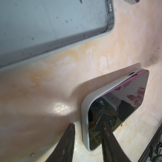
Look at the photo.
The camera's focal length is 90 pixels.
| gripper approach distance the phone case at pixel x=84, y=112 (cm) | 0.8 |
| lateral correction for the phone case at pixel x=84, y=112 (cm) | 0.2 to the left |
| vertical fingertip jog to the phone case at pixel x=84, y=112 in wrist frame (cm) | 1.5 up |
